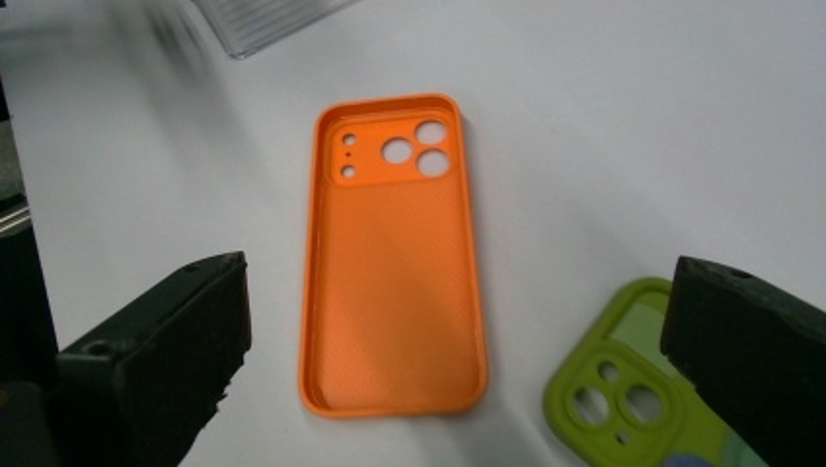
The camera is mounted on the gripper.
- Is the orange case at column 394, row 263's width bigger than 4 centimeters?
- yes
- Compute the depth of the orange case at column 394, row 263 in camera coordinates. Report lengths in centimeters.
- Roughly 19 centimeters from the viewpoint.
